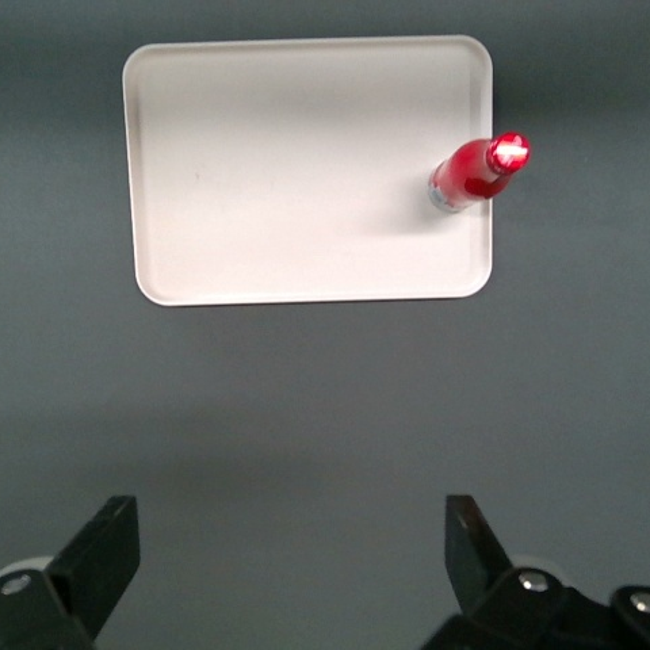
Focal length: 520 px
Of the tray and the bottle, which sits deeper in the scene?
The tray
How about the tray, does it exceed 100 mm across? Answer yes or no.
Yes
